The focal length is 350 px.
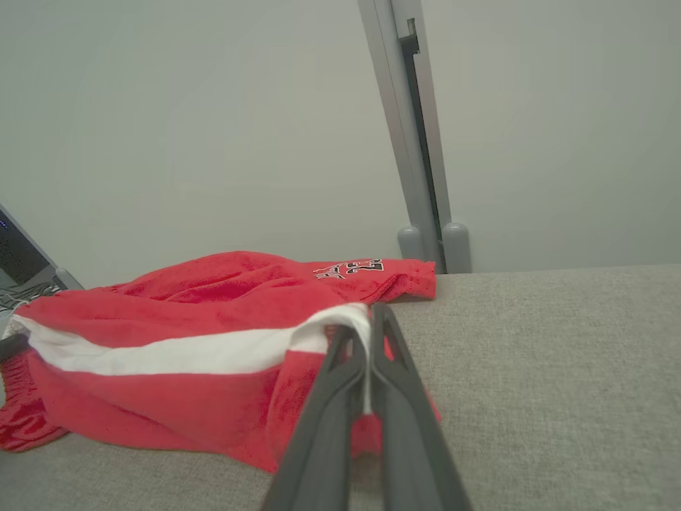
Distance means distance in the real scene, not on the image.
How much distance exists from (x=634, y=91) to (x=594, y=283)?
313mm

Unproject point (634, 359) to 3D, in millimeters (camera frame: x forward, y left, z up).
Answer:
(148, -135, -48)

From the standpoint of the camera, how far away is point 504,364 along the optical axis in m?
0.169

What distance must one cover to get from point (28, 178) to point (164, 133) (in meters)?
0.430

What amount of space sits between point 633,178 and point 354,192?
14.82 inches

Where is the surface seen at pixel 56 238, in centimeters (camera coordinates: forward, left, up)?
(91.3, 71.6, 4.1)

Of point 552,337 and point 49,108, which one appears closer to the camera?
point 552,337

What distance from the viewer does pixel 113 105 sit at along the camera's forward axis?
0.630 meters

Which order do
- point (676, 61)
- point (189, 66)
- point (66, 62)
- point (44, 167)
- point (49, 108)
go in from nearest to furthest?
1. point (676, 61)
2. point (189, 66)
3. point (66, 62)
4. point (49, 108)
5. point (44, 167)

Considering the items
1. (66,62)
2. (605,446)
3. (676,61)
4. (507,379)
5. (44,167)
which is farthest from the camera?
(44,167)

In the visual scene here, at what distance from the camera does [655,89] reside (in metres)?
0.364

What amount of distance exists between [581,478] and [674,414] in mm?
48

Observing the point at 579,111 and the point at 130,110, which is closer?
the point at 579,111

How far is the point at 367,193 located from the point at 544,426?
18.30 inches

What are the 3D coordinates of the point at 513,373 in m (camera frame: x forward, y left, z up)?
(0.162, -0.085, -0.058)

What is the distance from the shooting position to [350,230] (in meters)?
0.616

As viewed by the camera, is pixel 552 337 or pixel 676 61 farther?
pixel 676 61

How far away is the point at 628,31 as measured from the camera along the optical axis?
0.348 meters

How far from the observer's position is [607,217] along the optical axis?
0.454m

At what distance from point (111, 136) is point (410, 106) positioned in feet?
1.792

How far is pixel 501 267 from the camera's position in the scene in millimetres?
553

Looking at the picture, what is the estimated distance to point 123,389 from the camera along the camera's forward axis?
0.179m

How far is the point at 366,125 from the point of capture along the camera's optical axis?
0.507 m
